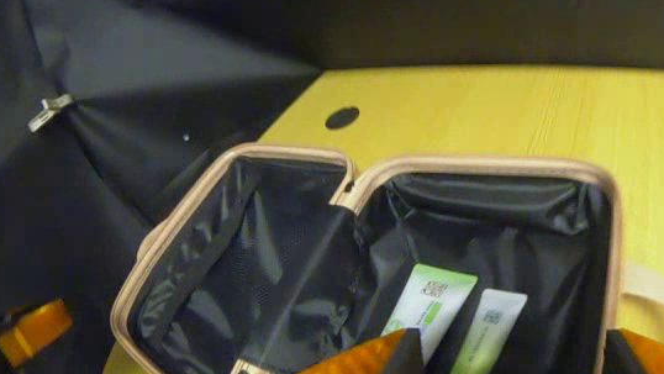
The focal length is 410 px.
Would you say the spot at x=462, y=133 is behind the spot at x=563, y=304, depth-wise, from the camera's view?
Yes.

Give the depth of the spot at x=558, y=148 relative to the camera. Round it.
37 cm.

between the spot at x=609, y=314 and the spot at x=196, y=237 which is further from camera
The spot at x=196, y=237.

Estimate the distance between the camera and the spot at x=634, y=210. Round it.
28 cm.

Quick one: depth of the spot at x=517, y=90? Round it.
46 cm.

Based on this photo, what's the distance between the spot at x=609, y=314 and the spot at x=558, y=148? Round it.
25 cm.

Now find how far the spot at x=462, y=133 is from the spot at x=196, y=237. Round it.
34 cm.

